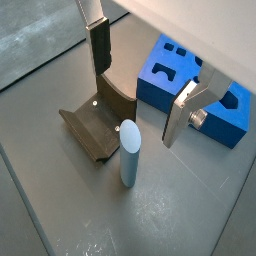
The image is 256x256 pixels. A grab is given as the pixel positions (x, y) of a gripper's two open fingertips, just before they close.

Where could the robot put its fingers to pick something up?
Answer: [[112, 150], [146, 149]]

